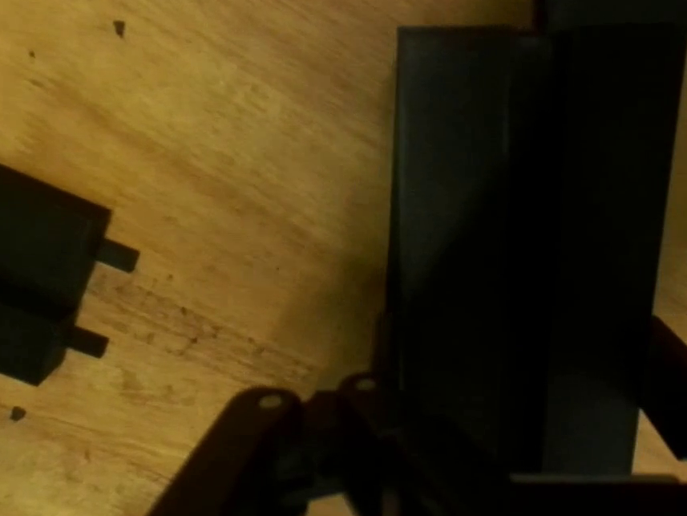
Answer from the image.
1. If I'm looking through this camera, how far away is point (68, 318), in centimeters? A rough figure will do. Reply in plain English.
The range from the camera to point (68, 318) is 21 cm.
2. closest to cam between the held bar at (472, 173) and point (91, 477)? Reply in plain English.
Looking at the held bar at (472, 173) and point (91, 477), what sits nearer the lens is the held bar at (472, 173).
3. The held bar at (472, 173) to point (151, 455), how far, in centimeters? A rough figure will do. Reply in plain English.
The held bar at (472, 173) and point (151, 455) sit about 17 cm from each other.
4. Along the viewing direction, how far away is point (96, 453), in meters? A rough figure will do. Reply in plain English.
Point (96, 453) has a depth from the camera of 0.23 m.
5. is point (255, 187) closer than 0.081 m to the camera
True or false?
false
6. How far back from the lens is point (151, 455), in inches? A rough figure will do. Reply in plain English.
From the lens, point (151, 455) is about 9 in away.
